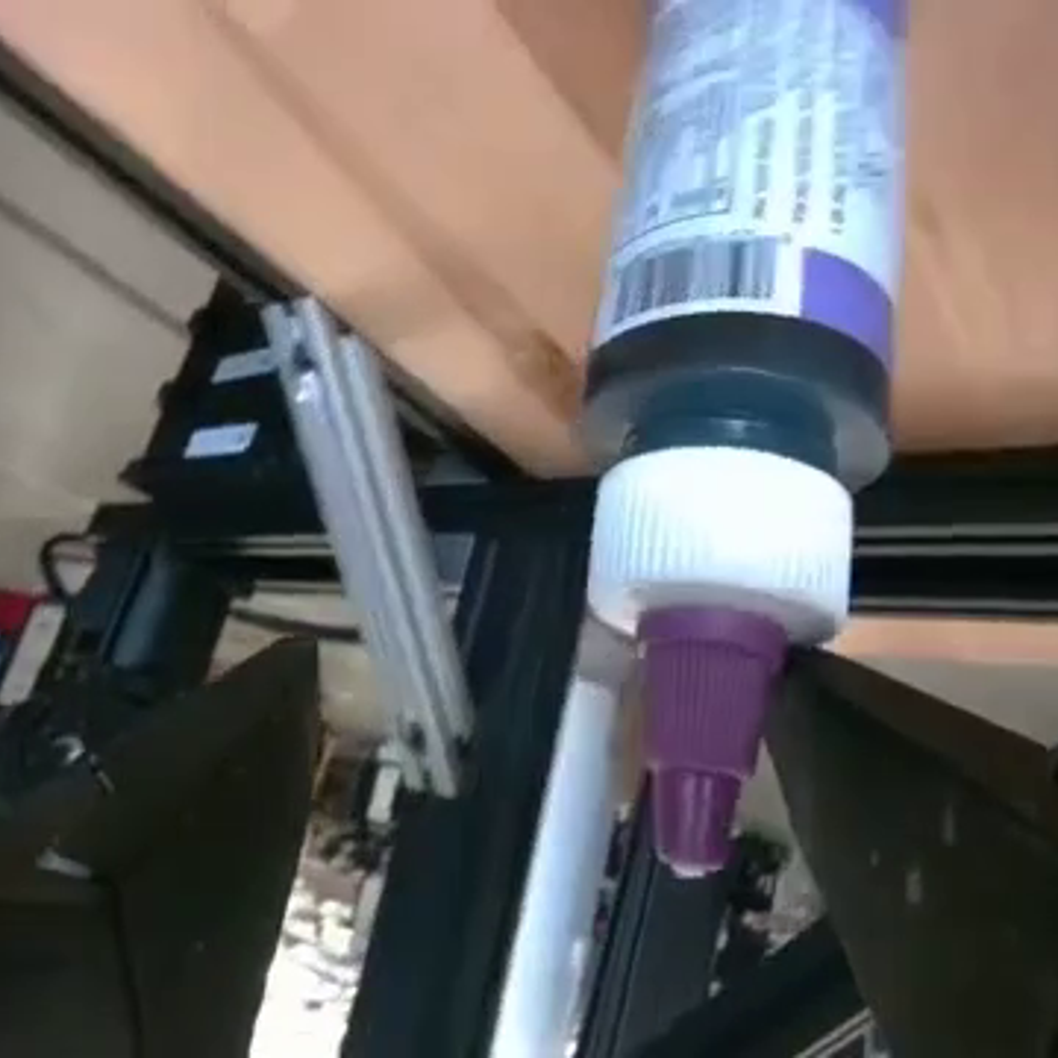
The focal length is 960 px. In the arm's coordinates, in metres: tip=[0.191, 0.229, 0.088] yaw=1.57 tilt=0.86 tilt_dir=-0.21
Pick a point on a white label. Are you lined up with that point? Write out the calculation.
White label: pixel (765, 121)
Where the gripper would land, going straight down: (618, 477)
Error right in the picture: about 0.007 m
Error up in the picture: about 0.019 m
Picture right, in the arm's axes = (cos(yaw), sin(yaw)) = (cos(1.57), sin(1.57)) = (0.001, 1.000)
Picture up, in the arm's axes = (-sin(yaw), cos(yaw)) = (-1.000, 0.001)
Move = error right * picture right + error up * picture up = 0.007 * (0.001, 1.000) + 0.019 * (-1.000, 0.001) = (-0.019, 0.007) m
New position = tip + move = (0.191, 0.229) + (-0.019, 0.007) = (0.172, 0.236) m
Distance to move = sqrt((-0.019)^2 + 0.007^2) = 0.02025 m
Lined up (within 0.02 m)? 0.02025 >= 0.02, so no
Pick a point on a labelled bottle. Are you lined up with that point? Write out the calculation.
Labelled bottle: pixel (739, 362)
Where the gripper would land, going straight down: (618, 477)
Error right in the picture: about 0.009 m
Error up in the picture: about 0.019 m
Picture right, in the arm's axes = (cos(yaw), sin(yaw)) = (cos(1.57), sin(1.57)) = (0.001, 1.000)
Picture up, in the arm's axes = (-sin(yaw), cos(yaw)) = (-1.000, 0.001)
Move = error right * picture right + error up * picture up = 0.009 * (0.001, 1.000) + 0.019 * (-1.000, 0.001) = (-0.019, 0.009) m
New position = tip + move = (0.191, 0.229) + (-0.019, 0.009) = (0.172, 0.238) m
Distance to move = sqrt((-0.019)^2 + 0.009^2) = 0.021 m
Lined up (within 0.02 m)? 0.021 >= 0.02, so no
